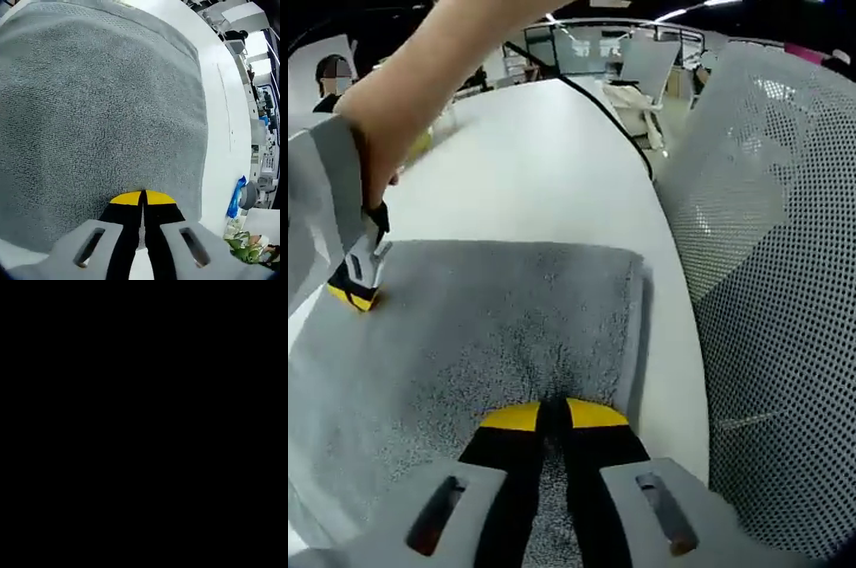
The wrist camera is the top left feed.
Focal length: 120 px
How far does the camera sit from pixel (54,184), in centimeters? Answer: About 7.8 centimeters
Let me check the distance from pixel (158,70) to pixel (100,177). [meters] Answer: About 0.143 meters
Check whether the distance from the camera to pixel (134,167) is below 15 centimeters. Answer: Yes
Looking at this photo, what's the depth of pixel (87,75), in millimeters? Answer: About 96 millimeters
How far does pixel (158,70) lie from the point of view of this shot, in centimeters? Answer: About 14.1 centimeters
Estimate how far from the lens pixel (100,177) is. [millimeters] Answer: About 99 millimeters
